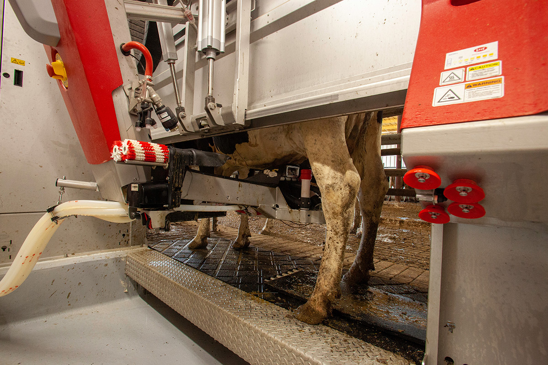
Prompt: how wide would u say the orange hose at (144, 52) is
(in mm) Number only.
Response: 27

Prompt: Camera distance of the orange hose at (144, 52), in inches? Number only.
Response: 49.3

